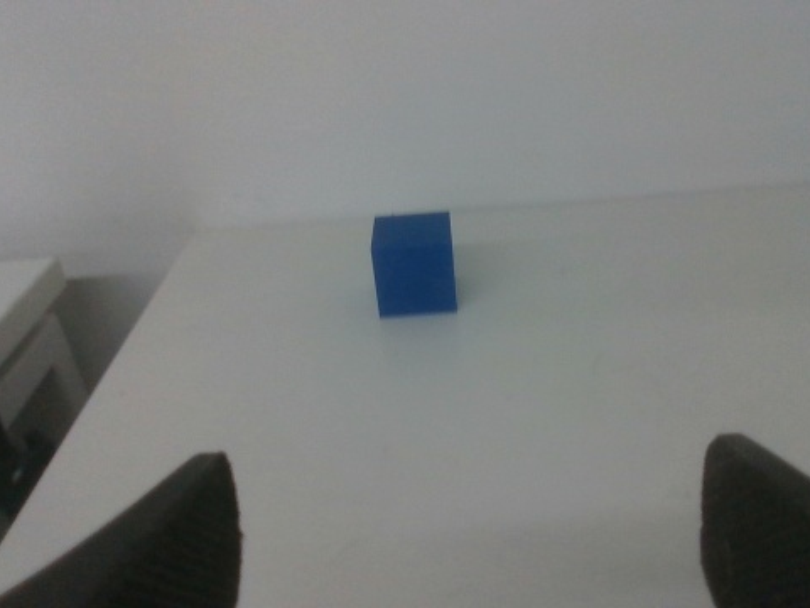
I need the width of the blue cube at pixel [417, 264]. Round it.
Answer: 5 cm
